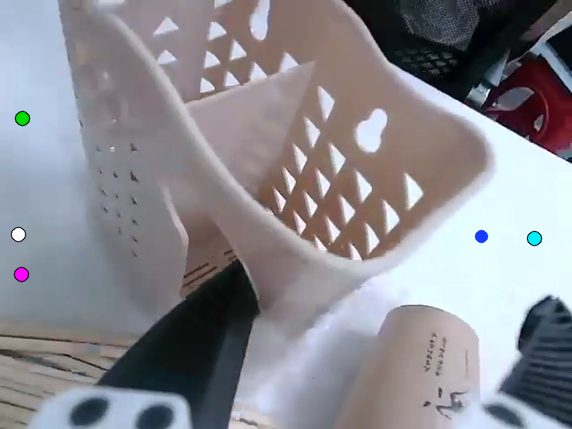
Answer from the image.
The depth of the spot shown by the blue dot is 31.6 cm.
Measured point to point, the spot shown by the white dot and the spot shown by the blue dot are 31.1 cm apart.
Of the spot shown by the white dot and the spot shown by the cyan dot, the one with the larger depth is the spot shown by the cyan dot.
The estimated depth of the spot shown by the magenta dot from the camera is 21.2 cm.
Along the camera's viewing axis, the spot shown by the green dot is 24.3 cm out.
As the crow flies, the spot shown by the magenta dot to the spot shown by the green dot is 9.7 cm.
